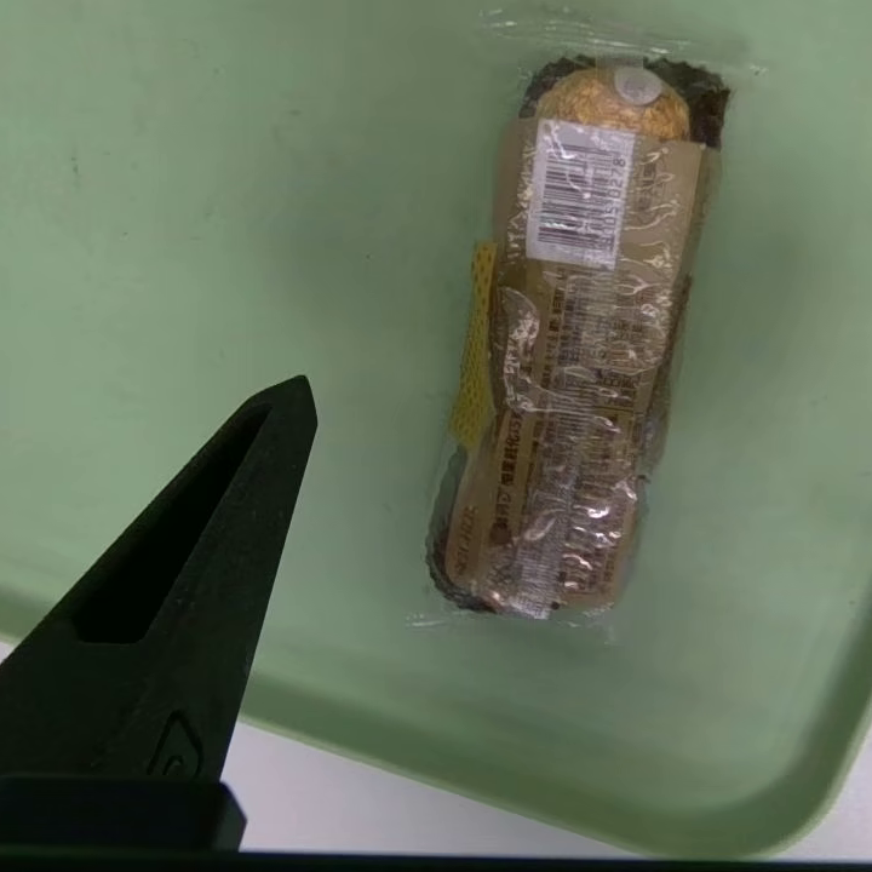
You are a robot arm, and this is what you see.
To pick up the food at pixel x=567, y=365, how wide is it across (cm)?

4

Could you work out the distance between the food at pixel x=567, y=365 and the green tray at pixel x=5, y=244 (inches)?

6

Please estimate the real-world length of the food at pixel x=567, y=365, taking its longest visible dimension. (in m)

0.11

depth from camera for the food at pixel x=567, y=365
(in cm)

15

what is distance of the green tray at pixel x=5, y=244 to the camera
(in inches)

8

